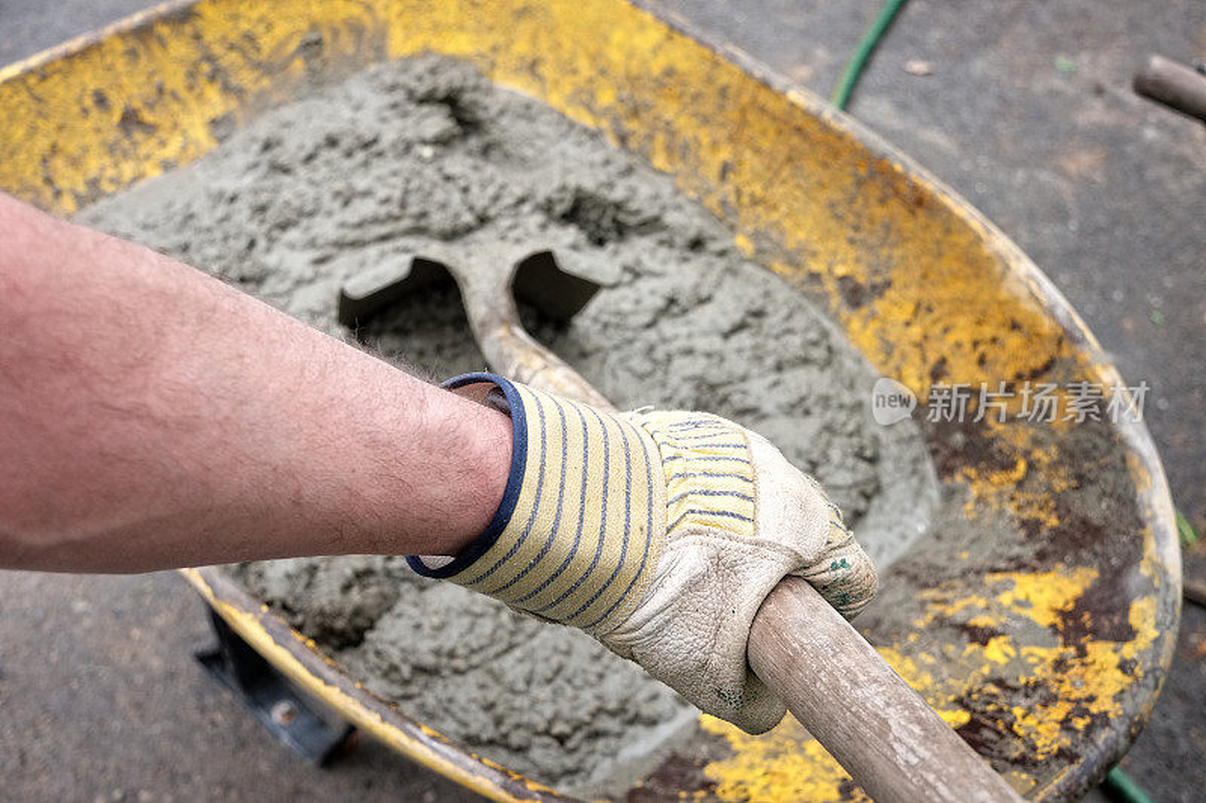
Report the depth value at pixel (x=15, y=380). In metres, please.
0.440 m.
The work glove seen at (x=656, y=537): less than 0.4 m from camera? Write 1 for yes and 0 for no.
0
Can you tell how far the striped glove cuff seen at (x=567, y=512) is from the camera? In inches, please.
22.3 in.
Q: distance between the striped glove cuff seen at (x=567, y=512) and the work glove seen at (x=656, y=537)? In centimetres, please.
5.1 cm.
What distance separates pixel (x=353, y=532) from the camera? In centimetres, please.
52.7 cm.
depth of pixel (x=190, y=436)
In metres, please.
0.474 m.
